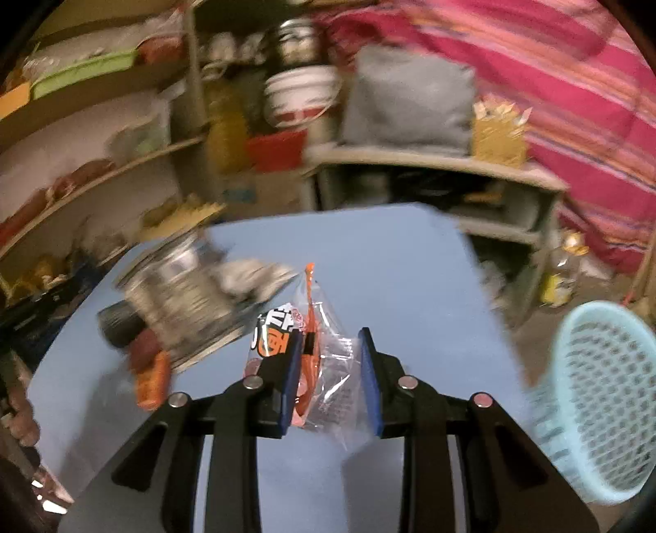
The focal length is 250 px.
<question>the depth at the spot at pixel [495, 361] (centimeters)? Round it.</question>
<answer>18</answer>
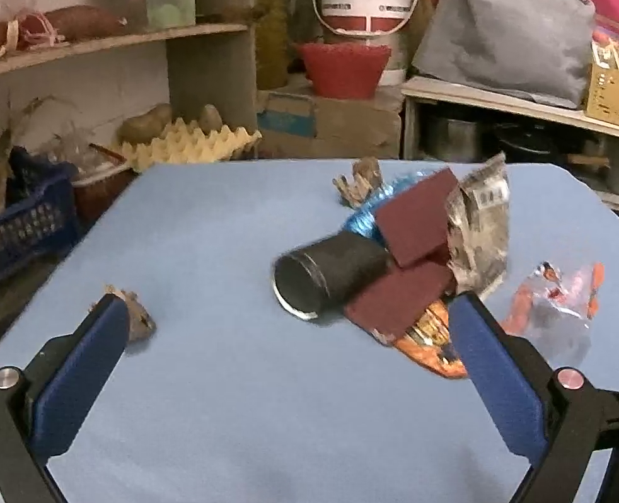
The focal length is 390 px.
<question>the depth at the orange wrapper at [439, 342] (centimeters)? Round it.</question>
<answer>29</answer>
